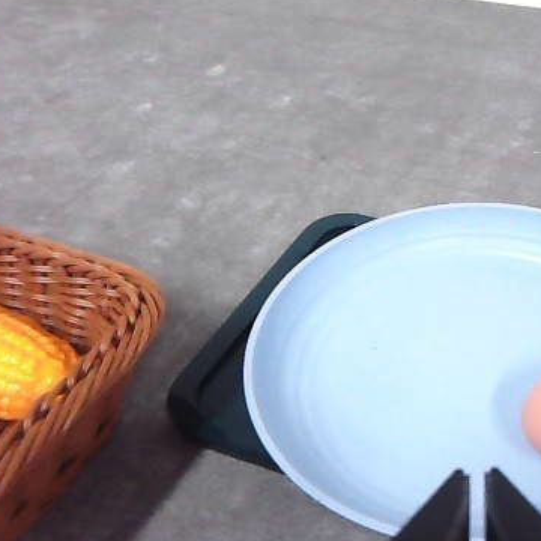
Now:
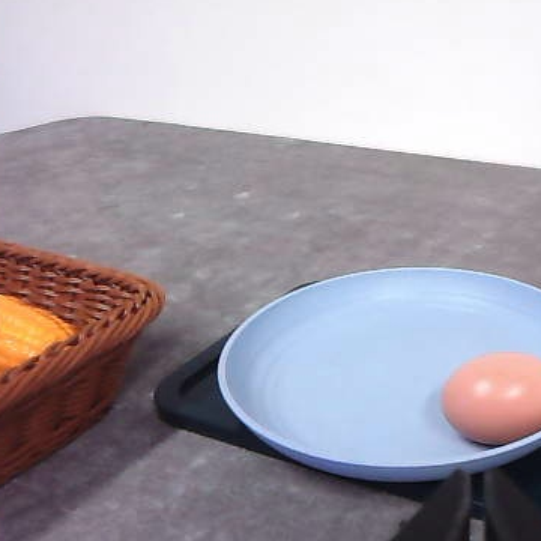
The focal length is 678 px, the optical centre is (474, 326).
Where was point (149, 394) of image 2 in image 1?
[162, 396]
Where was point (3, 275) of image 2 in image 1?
out of view
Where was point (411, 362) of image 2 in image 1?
[466, 340]
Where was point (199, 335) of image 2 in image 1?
[203, 301]
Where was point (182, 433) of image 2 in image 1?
[210, 455]
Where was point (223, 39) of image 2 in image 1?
out of view
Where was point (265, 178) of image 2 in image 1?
[239, 40]
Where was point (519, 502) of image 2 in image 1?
on the gripper
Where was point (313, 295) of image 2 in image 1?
[337, 252]
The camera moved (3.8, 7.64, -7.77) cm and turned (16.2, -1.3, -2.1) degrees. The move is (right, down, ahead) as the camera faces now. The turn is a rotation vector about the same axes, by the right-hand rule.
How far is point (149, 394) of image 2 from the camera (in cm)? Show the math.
Match in image 1: (162, 396)
Lens distortion: small
With the camera's turn undone = (162, 396) rotated by (-16.2, 1.3, 2.1) degrees = (153, 587)
Parallax in y = 587 − 394 = 193 px
Pixels from centre = 587 − 326 = 261 px
Depth = (focal length × move down − pixels from centre × move ahead) ÷ parallax = (678 × 7.64 − 261 × (-7.77)) ÷ 193 = (5179.92 − (-2027.97)) ÷ 193 = 7207.89 ÷ 193 = 37.3 cm
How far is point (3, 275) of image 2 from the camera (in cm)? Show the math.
Match in image 1: out of view, so can't triangulate
Depth ≈ 39.0 cm
